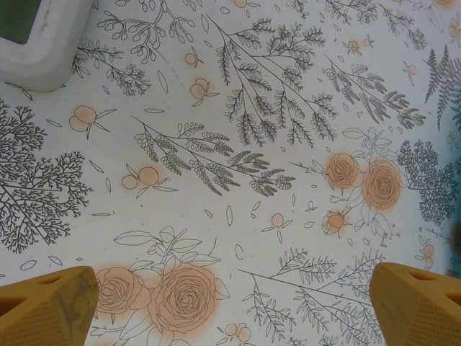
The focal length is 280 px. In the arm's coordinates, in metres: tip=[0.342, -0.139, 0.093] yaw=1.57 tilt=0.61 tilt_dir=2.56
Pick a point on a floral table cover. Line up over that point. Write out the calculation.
Floral table cover: pixel (233, 155)
Going straight down, the gripper lands at: (183, 239)
Error right in the image: about 0.032 m
Error up in the image: about 0.052 m
Image right, in the arm's axes = (cos(yaw), sin(yaw)) = (cos(1.57), sin(1.57)) = (0.001, 1.000)
Image up, in the arm's axes = (-sin(yaw), cos(yaw)) = (-1.000, 0.001)
Move = error right * image right + error up * image up = 0.032 * (0.001, 1.000) + 0.052 * (-1.000, 0.001) = (-0.052, 0.032) m
Goal = tip + move = (0.342, -0.139) + (-0.052, 0.032) = (0.290, -0.107) m
Distance to move = sqrt((-0.052)^2 + 0.032^2) = 0.061 m
Lined up to begin with (within 0.02 m)? 0.061 >= 0.02, so no
